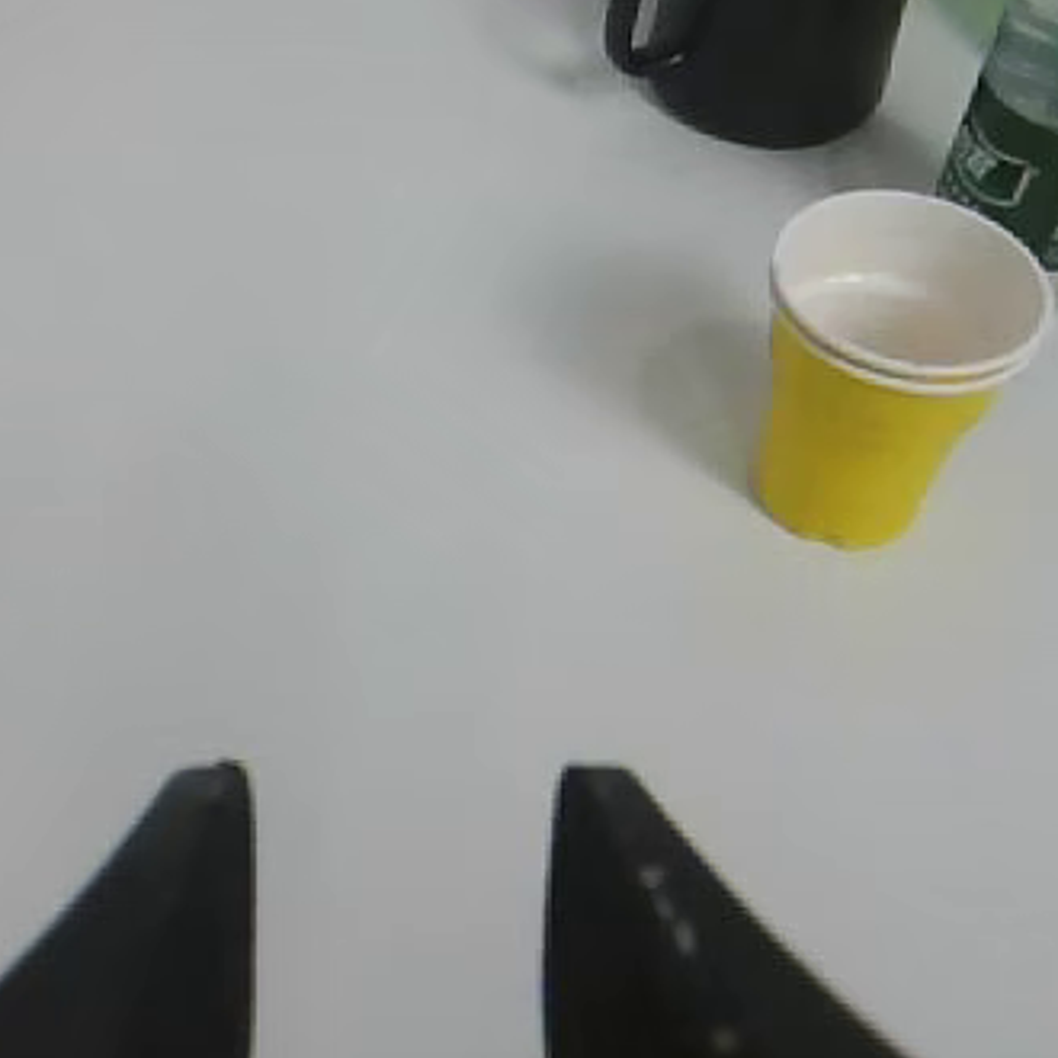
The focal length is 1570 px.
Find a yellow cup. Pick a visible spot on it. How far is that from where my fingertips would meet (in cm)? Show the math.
Where the fingertips would meet: pixel (398, 925), depth ≈ 12.0 cm
Yellow cup: pixel (915, 306), depth ≈ 43.8 cm
Ahead = object depth − fingertip depth = 43.8 − 12.0 = 31.8 cm
Right of the fingertips ≈ 15.0 cm
Down from the fingertips ≈ -7.8 cm
Total distance = √(ahead² + right² + down²) = √(31.8² + 15.0² + (-7.8)²) = 36.0 cm
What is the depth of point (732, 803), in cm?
39.6
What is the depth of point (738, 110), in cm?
58.1
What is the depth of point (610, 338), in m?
0.515
